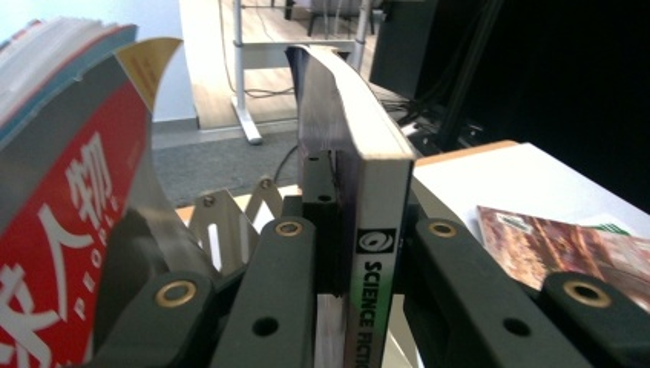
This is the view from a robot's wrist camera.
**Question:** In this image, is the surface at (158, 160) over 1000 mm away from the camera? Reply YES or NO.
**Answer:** YES.

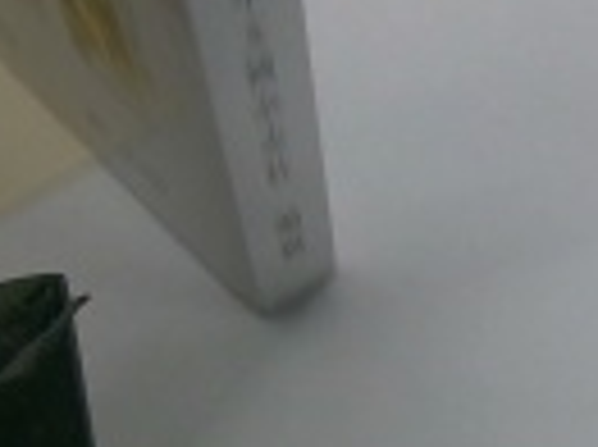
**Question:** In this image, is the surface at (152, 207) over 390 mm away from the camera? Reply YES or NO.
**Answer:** NO.

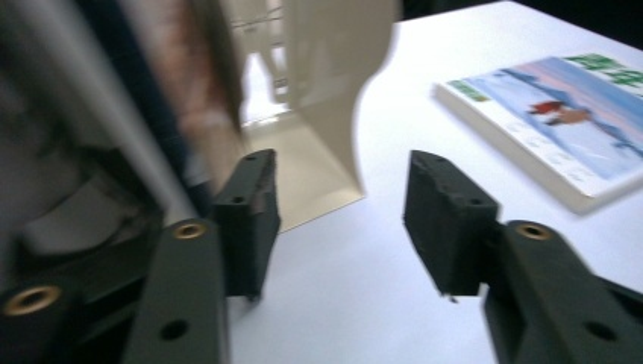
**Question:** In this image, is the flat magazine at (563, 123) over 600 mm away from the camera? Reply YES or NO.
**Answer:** NO.

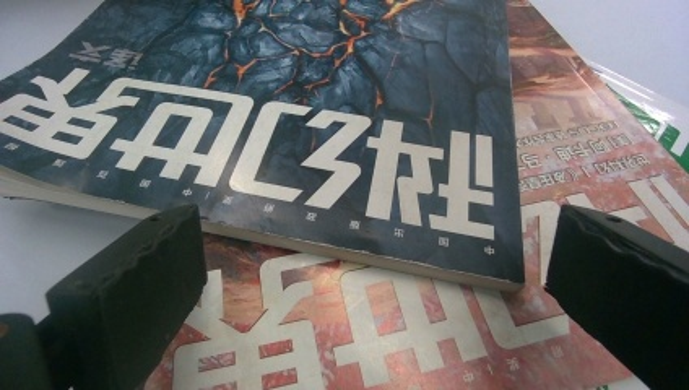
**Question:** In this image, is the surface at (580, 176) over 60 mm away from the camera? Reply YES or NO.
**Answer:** YES.

